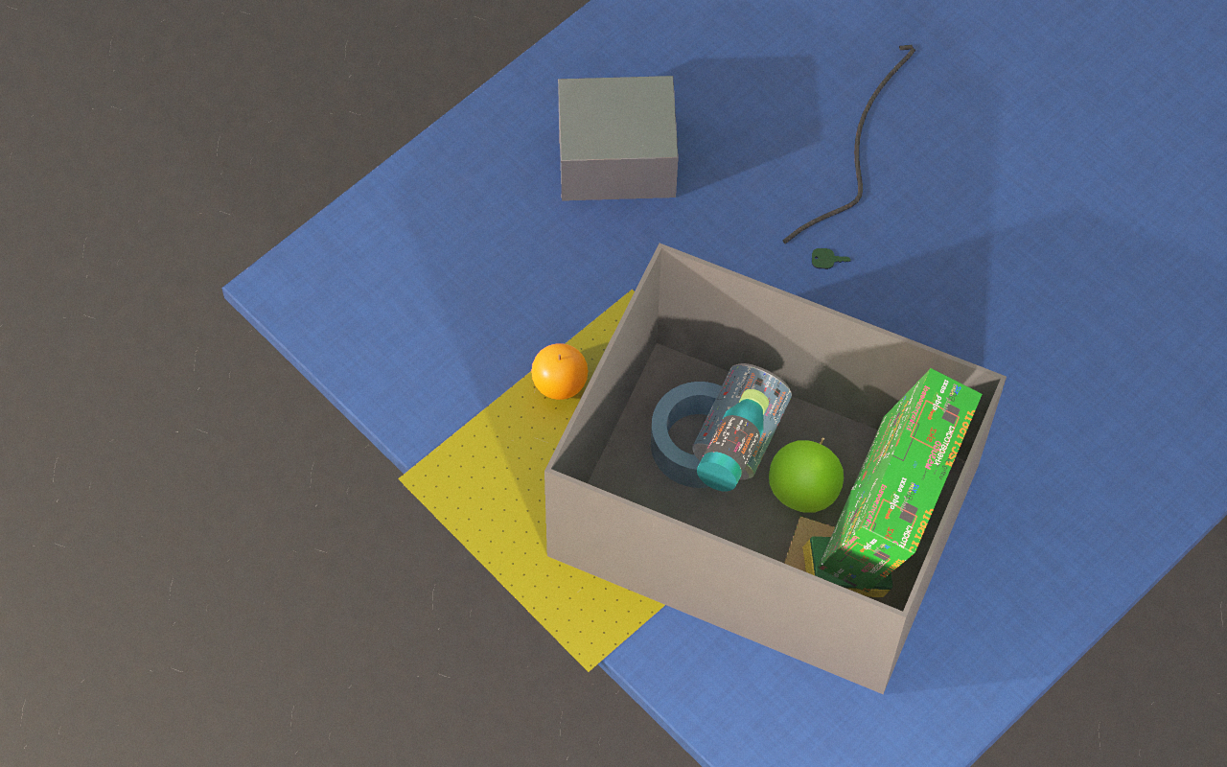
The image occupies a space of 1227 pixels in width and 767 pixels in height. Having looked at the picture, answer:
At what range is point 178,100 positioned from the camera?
392.6 cm

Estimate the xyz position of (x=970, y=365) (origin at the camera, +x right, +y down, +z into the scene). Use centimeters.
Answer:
(37.8, -1.9, 269.7)

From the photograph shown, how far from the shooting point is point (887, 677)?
2.714 meters

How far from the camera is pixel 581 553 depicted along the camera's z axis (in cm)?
278.2

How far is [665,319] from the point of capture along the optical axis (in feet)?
9.495

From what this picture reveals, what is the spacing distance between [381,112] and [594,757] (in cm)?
108.9

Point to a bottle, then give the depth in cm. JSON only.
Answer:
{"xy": [733, 442], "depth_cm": 269.4}

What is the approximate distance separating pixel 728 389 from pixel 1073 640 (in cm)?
46.8

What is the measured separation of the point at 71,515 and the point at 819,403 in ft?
4.032

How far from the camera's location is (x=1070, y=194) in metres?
3.056

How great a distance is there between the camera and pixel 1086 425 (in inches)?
114.71

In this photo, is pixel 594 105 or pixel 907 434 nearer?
pixel 907 434

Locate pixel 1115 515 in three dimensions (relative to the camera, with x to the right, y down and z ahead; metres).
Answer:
(0.564, 0.148, 2.862)

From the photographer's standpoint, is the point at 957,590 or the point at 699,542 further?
the point at 957,590

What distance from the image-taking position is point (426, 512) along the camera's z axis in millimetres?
3609

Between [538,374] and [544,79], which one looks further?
[544,79]

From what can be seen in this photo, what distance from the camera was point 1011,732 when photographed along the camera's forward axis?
3467 mm

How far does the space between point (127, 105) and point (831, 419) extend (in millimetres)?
1495
